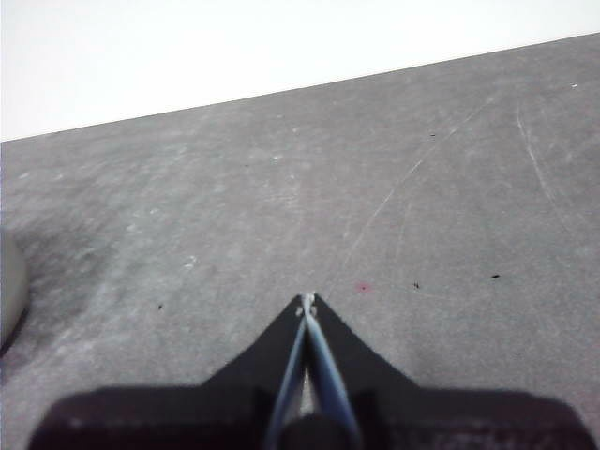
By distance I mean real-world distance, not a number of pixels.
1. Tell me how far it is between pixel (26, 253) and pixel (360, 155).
roughly 14.6 in
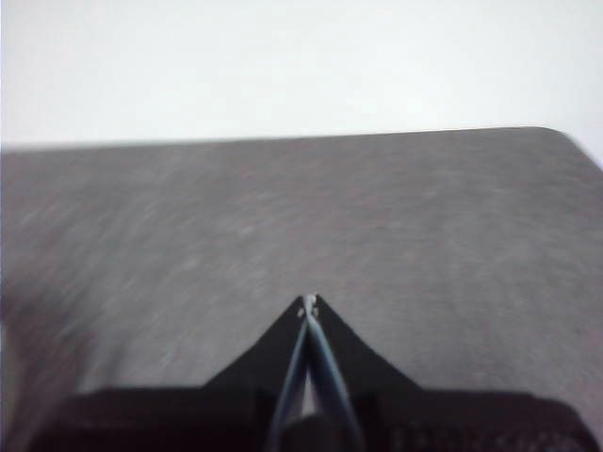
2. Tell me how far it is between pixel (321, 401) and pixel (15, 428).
roughly 15.8 in
